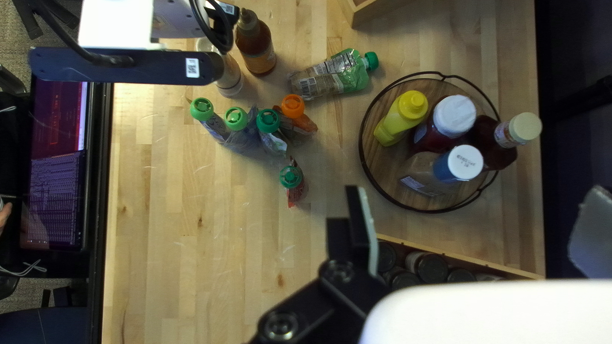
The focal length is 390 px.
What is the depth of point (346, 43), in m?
0.703
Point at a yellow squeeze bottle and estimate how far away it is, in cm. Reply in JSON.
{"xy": [405, 115], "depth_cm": 52.7}
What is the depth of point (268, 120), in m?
0.532
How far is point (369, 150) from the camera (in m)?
0.666
